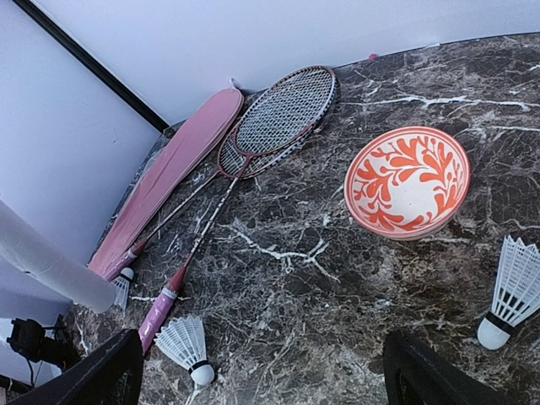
If the arm carries something sideways from the white shuttlecock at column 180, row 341 to the white tube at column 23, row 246, which direction does it move across the picture, left or right?
left
If the white shuttlecock were moved to the other side of the white tube, which way would it travel in the picture, right or left?
left
